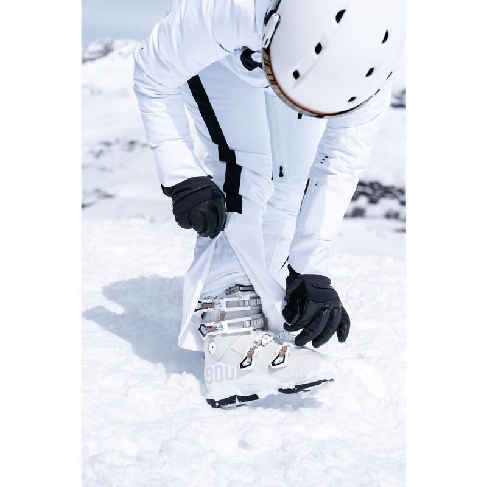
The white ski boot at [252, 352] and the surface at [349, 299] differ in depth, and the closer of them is the white ski boot at [252, 352].
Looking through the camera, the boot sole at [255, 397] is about 1.8 metres away.
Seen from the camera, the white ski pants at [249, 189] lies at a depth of 1.9 metres.
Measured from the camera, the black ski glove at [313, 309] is 1.8 metres away.
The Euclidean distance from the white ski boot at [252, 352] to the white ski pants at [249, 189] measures 0.4 metres.
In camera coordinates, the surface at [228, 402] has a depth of 1.8 metres.
